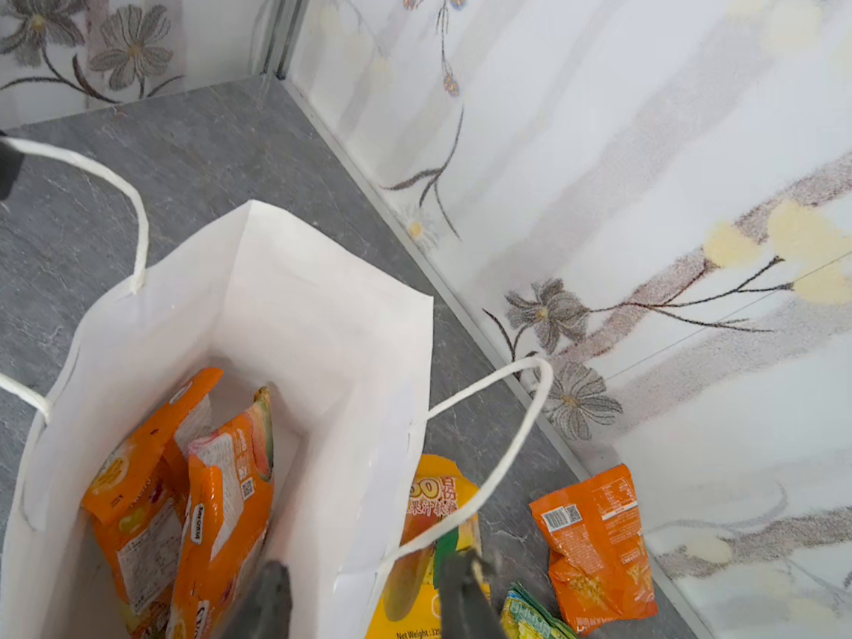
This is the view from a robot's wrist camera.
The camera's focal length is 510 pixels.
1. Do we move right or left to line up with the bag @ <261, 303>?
left
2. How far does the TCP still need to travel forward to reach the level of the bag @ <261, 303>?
21.1 centimeters
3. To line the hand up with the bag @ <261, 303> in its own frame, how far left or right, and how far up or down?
left by 5.9 centimeters, down by 4.8 centimeters
